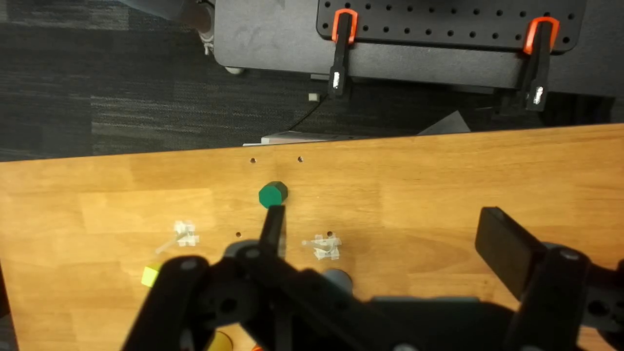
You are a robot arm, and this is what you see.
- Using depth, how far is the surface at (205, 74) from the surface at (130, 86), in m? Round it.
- 0.3 m.
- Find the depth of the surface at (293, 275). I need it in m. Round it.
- 0.1 m.
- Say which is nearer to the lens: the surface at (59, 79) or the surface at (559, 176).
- The surface at (559, 176).
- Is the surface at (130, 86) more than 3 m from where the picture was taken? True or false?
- False.
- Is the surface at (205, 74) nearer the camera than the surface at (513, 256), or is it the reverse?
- The surface at (513, 256).
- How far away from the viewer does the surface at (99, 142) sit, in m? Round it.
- 1.5 m.
